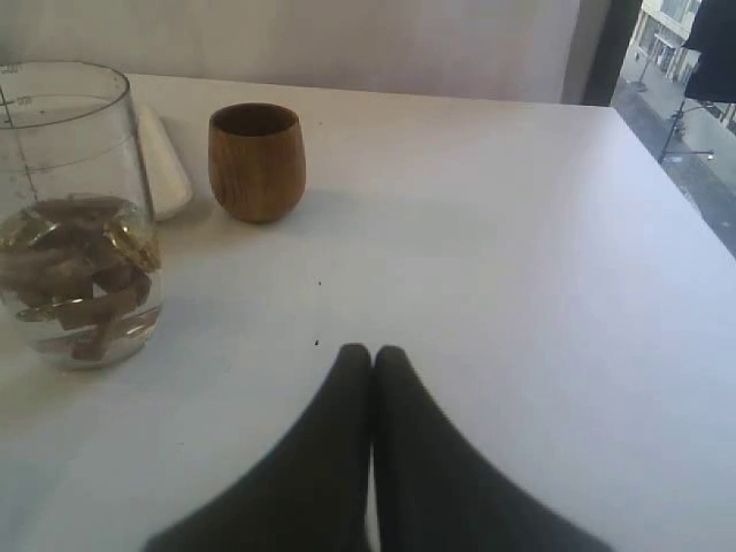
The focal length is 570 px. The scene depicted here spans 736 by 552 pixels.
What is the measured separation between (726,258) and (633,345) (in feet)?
0.498

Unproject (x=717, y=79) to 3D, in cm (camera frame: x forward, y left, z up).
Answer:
(163.2, -99.9, 48.9)

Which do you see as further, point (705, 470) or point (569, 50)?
point (569, 50)

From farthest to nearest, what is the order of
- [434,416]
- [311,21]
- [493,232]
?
[311,21] → [493,232] → [434,416]

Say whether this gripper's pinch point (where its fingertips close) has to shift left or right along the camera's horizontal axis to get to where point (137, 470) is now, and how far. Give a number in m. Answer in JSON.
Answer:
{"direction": "left", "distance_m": 0.114}

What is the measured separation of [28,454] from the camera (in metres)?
0.285

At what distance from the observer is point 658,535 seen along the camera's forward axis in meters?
0.264

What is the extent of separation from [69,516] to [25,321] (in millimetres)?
101

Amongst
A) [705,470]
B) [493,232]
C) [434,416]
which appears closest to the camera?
[434,416]

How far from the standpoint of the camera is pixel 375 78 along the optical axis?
0.721m

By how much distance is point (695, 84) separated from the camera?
5.395 feet

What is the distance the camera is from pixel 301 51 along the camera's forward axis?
70.6 centimetres

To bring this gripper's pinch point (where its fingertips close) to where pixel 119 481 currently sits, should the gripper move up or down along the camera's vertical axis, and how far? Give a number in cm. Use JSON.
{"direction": "down", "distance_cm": 7.7}

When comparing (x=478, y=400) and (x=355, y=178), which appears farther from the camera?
(x=355, y=178)

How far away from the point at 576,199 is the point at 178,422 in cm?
38.9

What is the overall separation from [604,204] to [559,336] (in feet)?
0.640

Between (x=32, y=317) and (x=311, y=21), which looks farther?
(x=311, y=21)

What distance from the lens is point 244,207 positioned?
44.4cm

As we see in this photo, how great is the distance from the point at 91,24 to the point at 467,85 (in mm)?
471

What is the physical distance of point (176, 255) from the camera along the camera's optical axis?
0.424 metres

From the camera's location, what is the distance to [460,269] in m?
0.425

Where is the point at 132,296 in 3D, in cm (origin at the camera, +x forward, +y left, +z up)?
(31.4, 12.9, -2.5)

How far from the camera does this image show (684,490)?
0.930 ft

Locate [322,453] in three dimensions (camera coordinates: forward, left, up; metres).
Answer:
(0.076, 0.006, -0.027)

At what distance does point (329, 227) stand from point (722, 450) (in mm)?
300

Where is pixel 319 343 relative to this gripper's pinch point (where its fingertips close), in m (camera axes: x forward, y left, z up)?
(0.236, 0.031, -0.024)

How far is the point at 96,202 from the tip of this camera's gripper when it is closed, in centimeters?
20.9
